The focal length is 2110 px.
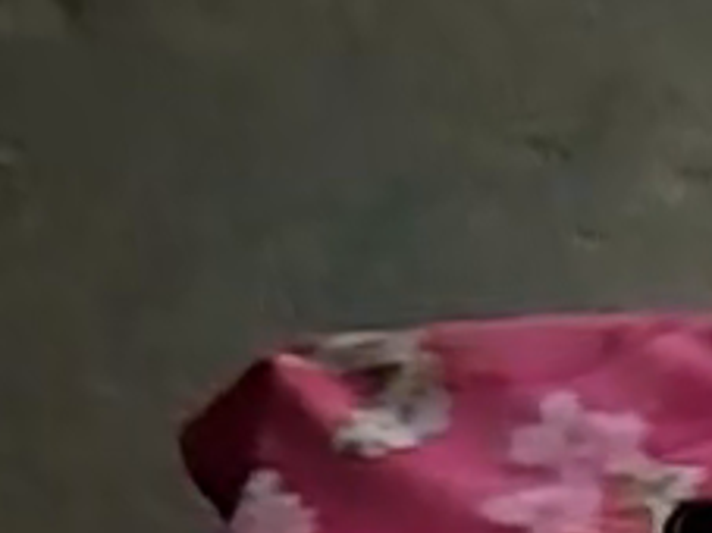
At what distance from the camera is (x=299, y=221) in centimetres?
155.1

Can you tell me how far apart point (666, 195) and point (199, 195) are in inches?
13.99

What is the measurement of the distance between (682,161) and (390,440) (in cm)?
103.3

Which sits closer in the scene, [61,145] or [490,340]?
[490,340]

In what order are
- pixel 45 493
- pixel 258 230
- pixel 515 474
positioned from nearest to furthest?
pixel 515 474, pixel 45 493, pixel 258 230

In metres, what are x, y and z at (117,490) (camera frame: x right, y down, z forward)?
(-0.149, 0.141, 1.343)

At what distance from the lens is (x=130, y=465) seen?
1.35 m

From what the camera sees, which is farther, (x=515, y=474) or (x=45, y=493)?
(x=45, y=493)

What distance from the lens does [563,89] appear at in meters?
1.51

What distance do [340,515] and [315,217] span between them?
1.05 metres

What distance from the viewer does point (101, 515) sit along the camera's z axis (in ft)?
4.38

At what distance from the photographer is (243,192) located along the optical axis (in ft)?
5.25

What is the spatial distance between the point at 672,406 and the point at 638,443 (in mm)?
15

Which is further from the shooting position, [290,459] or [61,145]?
[61,145]

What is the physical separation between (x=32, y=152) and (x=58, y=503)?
0.40m

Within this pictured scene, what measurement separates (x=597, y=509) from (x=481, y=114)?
1073 millimetres

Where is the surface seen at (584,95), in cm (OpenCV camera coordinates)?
(16.4, -12.3, 151.1)

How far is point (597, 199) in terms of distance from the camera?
1572mm

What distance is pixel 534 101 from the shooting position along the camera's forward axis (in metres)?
1.53

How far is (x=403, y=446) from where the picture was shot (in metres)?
0.52

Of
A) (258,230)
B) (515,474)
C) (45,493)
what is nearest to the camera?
(515,474)

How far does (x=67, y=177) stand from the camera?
1.64m

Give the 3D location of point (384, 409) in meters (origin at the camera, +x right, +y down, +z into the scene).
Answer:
(0.007, 0.036, 0.528)
